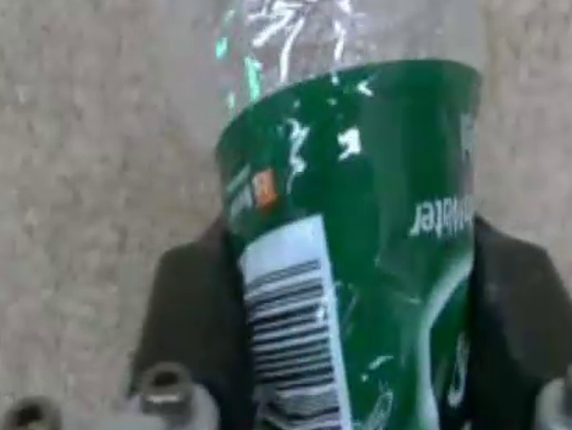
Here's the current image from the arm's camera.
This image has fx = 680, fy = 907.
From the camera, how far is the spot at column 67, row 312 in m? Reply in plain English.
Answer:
Its depth is about 0.139 m.
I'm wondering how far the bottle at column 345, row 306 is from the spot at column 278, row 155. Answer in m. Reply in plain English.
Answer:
Best guess: 0.020 m.
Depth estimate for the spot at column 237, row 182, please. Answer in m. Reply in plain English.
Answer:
It's 0.109 m away.
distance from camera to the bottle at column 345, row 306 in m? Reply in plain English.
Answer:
Looks like 0.099 m.
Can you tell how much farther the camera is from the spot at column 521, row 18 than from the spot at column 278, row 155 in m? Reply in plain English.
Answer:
The spot at column 521, row 18 is 0.047 m farther back.
